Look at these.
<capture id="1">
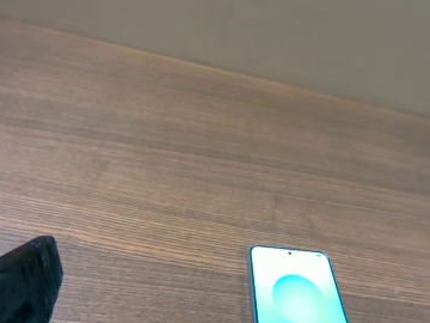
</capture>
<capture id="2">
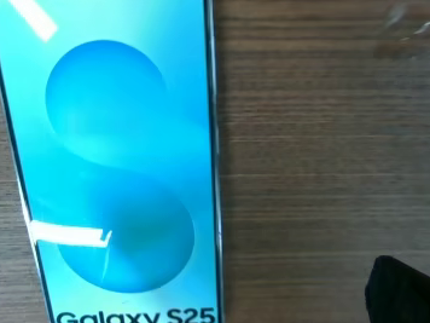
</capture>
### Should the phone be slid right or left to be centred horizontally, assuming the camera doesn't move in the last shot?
right

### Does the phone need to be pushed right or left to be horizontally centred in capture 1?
left

